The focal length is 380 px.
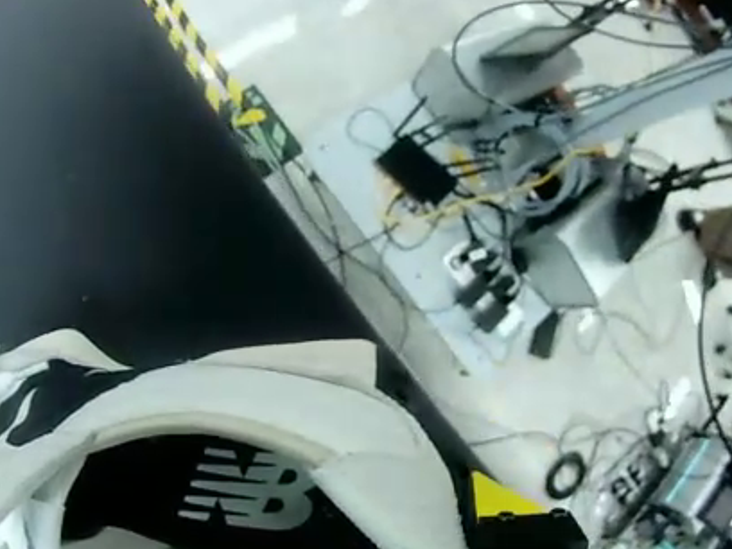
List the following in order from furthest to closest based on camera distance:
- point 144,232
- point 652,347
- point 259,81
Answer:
point 652,347, point 259,81, point 144,232

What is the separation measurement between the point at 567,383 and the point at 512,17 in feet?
4.859

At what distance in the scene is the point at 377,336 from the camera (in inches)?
10.50

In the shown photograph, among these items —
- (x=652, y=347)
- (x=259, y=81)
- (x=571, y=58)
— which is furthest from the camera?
(x=652, y=347)

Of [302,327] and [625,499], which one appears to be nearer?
[302,327]

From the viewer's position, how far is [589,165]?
2.801ft

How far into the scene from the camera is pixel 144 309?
236 mm

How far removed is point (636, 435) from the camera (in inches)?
46.27

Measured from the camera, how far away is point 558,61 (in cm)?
84.5

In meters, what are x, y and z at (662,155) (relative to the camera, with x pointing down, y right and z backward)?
(-0.677, 1.414, -1.403)

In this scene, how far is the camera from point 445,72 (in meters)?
0.823

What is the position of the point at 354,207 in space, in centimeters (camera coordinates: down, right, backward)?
(-17.0, -3.3, -95.2)

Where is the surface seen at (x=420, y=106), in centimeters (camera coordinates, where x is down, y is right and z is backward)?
(-47.3, 13.0, -98.4)

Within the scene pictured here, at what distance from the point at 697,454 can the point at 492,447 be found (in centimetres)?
108.2

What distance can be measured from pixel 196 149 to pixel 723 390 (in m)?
2.452

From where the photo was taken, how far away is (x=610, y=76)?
1347mm

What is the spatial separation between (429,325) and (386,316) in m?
0.131

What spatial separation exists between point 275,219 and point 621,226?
926 millimetres

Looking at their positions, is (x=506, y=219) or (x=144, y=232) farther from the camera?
(x=506, y=219)

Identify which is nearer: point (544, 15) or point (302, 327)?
point (302, 327)

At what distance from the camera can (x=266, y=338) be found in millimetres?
250

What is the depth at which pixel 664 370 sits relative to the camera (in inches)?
48.73

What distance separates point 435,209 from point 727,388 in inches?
79.82
